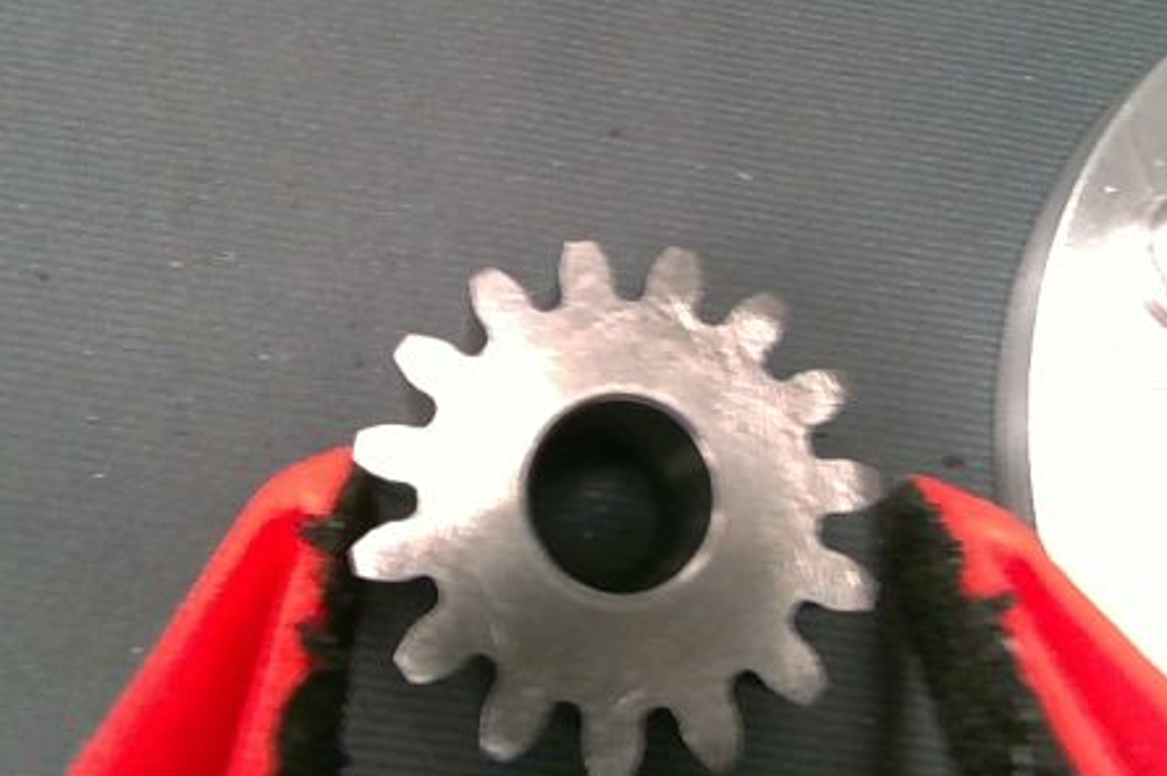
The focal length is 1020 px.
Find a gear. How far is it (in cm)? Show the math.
Location: (612, 646)
Opposite edges: (407, 678), (776, 380)
Apparent span = sqrt((776 - 407)^2 + (678 - 380)^2) = 474 px
True span: about 3.7 cm
Distance from the camera = focal length * true span / apparent span = 1020 * 3.7 / 474 = 8.0 cm
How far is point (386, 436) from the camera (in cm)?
8.2
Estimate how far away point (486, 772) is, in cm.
9.2
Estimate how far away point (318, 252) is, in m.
0.105
